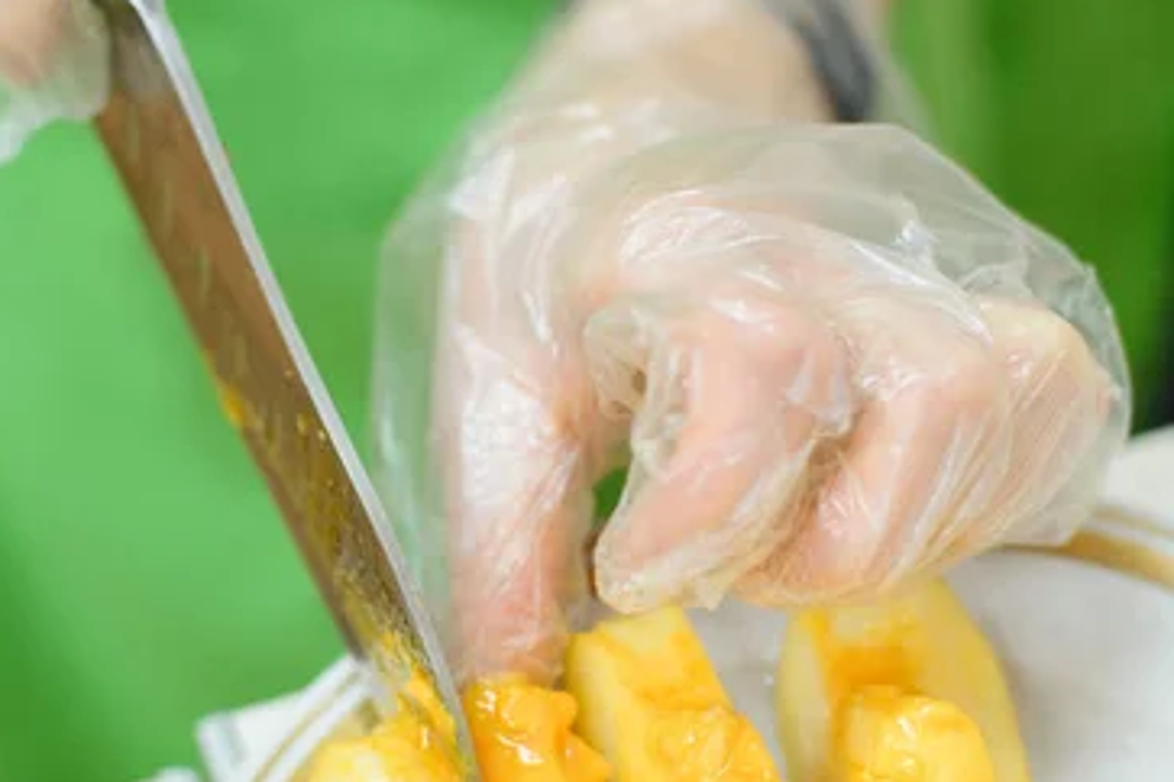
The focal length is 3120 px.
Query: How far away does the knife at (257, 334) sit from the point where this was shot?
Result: 48.6 cm
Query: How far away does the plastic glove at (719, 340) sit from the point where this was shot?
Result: 47.0 cm
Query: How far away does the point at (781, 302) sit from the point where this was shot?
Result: 47.7 cm
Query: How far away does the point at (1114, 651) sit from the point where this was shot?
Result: 49.4 cm
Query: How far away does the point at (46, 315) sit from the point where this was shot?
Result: 64.0 cm
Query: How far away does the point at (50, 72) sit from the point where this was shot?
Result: 50.9 cm
